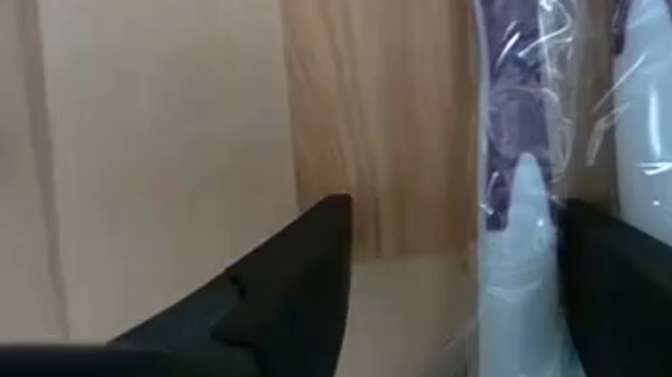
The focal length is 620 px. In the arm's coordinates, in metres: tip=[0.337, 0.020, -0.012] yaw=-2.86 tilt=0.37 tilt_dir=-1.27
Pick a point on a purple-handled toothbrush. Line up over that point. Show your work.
Purple-handled toothbrush: pixel (508, 96)
Spot straight below the gripper: (456, 221)
Error right in the picture ≈ 0.006 m
Error up in the picture ≈ 0.021 m
Picture right, in the arm's axes = (cos(yaw), sin(yaw)) = (cos(-2.86), sin(-2.86)) = (-0.961, -0.278)
Picture up, in the arm's axes = (-sin(yaw), cos(yaw)) = (0.278, -0.961)
Move = error right * picture right + error up * picture up = 0.006 * (-0.961, -0.278) + 0.021 * (0.278, -0.961) = (0.000, -0.022) m
New position = tip + move = (0.337, 0.020) + (0.000, -0.022) = (0.337, -0.002) m
Length of the move = sqrt(0.000^2 + (-0.022)^2) = 0.022 m
Lined up to begin with (within 0.02 m)? 0.022 >= 0.02, so no
